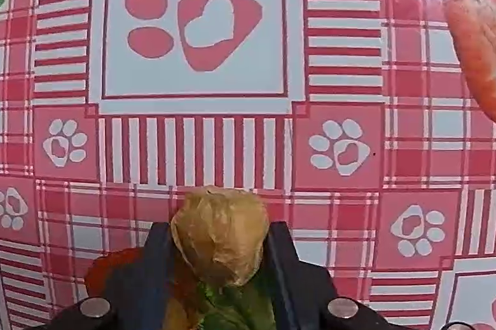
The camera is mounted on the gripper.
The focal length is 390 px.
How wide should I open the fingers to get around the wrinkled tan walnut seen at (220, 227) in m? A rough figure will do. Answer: Approximately 0.03 metres.
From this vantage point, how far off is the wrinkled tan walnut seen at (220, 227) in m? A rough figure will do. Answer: Approximately 0.11 metres.
